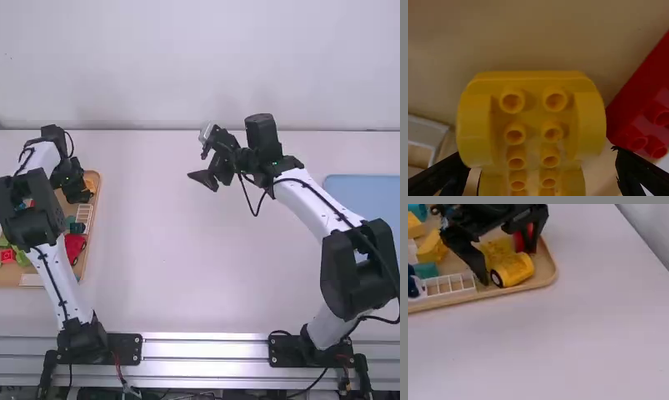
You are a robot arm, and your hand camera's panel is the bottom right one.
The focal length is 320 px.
Does the point at (626, 376) or the white rack @ (449, 286) sit farther from the camera? The white rack @ (449, 286)
Between the point at (664, 322) and the red block @ (519, 239), which is further from where the shot was taken? The red block @ (519, 239)
Of the two, the point at (458, 367) and the point at (598, 284), which one is farther back? The point at (598, 284)
Of the point at (664, 327) and the point at (488, 388), which lies nearer to the camera? The point at (488, 388)
Report the depth value at the point at (412, 314). In cm, please. No need to be exact. About 45 cm
How far from the white rack @ (449, 286) is the point at (598, 284) (cm)? No need to be exact. About 22 cm
